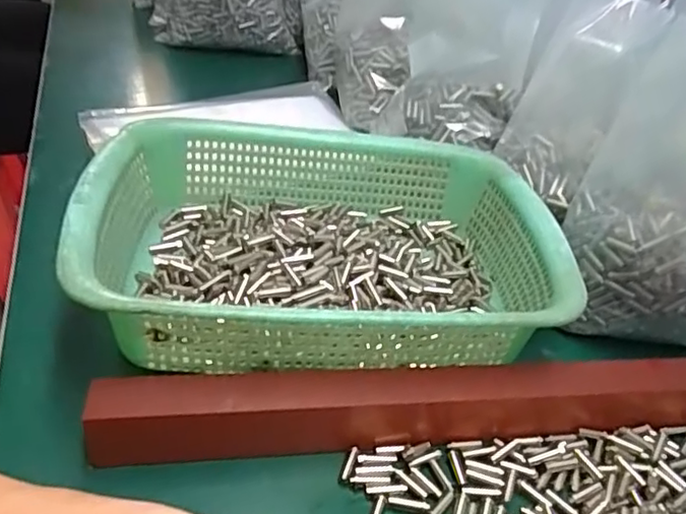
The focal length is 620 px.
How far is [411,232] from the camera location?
0.50 metres

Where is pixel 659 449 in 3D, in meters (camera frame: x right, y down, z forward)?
(0.185, 0.113, 0.351)

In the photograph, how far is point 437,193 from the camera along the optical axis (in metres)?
0.52

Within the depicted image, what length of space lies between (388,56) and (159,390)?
45.3 centimetres

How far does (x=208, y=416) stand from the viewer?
0.31 metres

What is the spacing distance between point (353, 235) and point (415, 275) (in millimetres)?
54

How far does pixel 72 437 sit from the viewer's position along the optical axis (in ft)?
1.15

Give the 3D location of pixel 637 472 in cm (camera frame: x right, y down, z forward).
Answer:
(16.6, 12.2, 33.9)

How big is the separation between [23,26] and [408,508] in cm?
115.2

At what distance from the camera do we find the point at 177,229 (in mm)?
475

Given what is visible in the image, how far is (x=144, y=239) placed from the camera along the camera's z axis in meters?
0.45

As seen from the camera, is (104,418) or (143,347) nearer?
(104,418)

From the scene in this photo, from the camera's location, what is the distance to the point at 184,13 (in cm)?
80.8

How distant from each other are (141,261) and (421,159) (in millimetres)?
228

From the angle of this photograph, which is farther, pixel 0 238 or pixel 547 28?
pixel 0 238

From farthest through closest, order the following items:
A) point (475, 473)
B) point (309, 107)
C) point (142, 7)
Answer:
point (142, 7) → point (309, 107) → point (475, 473)

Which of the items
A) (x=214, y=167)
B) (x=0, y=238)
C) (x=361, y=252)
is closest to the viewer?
(x=361, y=252)

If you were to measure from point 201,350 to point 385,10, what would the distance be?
460mm

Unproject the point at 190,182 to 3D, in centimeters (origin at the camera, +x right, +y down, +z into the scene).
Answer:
(-11.8, -5.8, 49.2)

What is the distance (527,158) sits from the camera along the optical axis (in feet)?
1.59

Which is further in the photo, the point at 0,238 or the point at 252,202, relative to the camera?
the point at 0,238

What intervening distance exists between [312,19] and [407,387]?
1.881 ft

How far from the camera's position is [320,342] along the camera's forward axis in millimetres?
346
